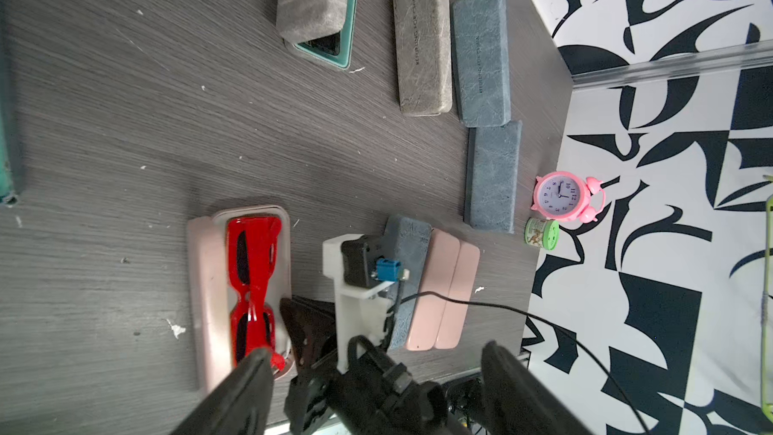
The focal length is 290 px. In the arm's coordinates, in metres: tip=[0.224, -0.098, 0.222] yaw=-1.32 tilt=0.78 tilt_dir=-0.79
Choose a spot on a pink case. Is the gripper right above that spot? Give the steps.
Pink case: pixel (455, 311)
Where the gripper would land: (225, 252)
Gap right in the image: about 0.327 m
Gap up in the image: about -0.144 m
Image right, in the arm's axes = (cos(yaw), sin(yaw)) = (cos(-1.32), sin(-1.32)) = (0.248, -0.969)
Image up, in the arm's axes = (-sin(yaw), cos(yaw)) = (0.969, 0.248)
Move = gap right * image right + gap up * image up = 0.327 * (0.248, -0.969) + (-0.144) * (0.969, 0.248) = (-0.058, -0.353) m
Goal = tip + move = (0.224, -0.098) + (-0.058, -0.353) = (0.166, -0.451) m
Length of the move = sqrt((-0.058)^2 + (-0.353)^2) = 0.358 m
Lined up (within 0.02 m)? 0.358 >= 0.02, so no
